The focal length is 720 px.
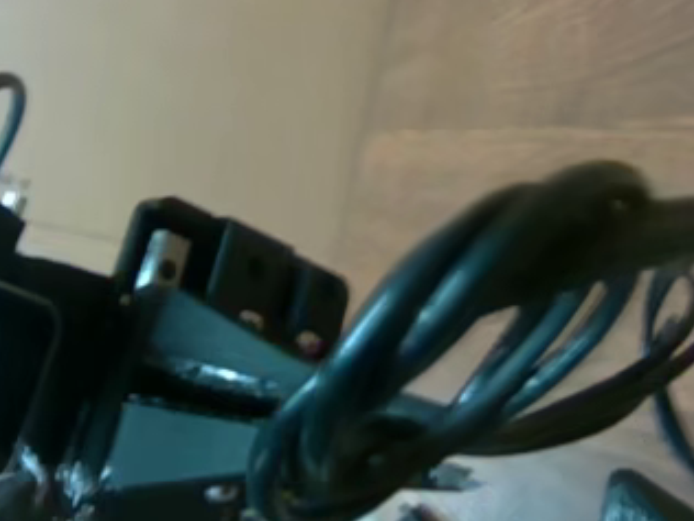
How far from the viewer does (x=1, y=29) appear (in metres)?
0.861

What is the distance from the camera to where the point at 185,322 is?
169mm

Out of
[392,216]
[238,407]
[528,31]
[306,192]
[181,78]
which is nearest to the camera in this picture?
[238,407]

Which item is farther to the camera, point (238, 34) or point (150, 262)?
point (238, 34)

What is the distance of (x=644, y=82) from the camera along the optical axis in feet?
1.633

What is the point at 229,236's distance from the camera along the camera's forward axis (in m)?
0.204

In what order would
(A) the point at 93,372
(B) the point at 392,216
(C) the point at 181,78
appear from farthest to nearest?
1. (C) the point at 181,78
2. (B) the point at 392,216
3. (A) the point at 93,372

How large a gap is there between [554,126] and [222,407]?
1.606ft

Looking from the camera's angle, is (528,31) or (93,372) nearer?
(93,372)

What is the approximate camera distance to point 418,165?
0.830m

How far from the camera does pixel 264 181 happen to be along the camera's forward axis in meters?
1.002

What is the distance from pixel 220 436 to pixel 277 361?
0.021m

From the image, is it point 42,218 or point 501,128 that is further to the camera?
point 42,218

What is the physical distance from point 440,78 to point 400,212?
16.2 cm

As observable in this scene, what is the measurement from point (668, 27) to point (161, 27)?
0.660m

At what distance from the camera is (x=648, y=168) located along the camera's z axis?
0.478 metres

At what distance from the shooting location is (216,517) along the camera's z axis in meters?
0.196

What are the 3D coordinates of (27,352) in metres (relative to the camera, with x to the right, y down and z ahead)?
(-0.070, 0.020, 0.157)

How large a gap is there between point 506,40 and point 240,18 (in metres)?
0.423

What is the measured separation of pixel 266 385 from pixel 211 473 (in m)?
0.022

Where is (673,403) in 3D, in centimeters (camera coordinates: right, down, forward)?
(19.2, 8.4, 42.1)

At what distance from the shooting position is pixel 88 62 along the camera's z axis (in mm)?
903

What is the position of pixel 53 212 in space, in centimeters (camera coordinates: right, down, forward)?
(-37.7, -6.2, 91.1)
